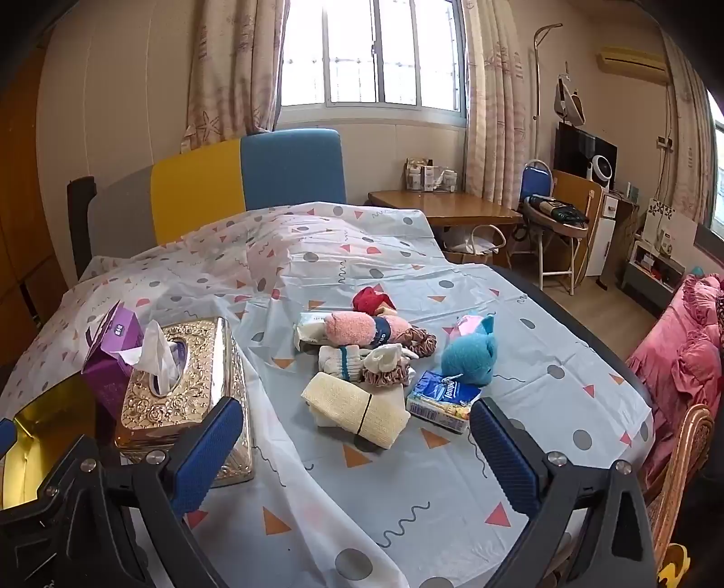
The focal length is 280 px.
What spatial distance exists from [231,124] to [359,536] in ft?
4.333

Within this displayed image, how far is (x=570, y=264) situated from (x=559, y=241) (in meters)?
0.186

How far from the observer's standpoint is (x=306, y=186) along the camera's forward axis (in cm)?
94.1

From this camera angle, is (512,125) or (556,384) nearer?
(556,384)

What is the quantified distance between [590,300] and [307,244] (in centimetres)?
193.4

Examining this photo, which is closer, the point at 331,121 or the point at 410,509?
the point at 410,509

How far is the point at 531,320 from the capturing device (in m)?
0.437

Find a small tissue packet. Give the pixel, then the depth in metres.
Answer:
(441, 400), 0.287 metres

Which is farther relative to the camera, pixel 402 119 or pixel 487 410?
pixel 402 119

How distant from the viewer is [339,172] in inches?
38.05

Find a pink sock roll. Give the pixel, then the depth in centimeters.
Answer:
[362, 328], 34.7 centimeters

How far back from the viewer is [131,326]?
27.0 cm

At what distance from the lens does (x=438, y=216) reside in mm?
886

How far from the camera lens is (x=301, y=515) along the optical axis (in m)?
0.195

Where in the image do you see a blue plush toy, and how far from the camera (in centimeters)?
[470,352], 30.2 centimeters

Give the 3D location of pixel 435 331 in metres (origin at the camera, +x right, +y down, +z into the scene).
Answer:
(0.127, 0.024, 0.430)

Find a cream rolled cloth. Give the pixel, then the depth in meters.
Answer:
(356, 406), 0.268 meters

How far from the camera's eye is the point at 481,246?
1.033 meters

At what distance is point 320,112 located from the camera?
3.526 ft

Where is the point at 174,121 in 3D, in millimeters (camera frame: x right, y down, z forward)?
(-819, -883, 823)

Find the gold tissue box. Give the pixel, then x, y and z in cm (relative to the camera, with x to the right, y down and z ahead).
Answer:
[186,393], at (-14.7, 6.7, 20.4)

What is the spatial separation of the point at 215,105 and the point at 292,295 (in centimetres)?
102.3
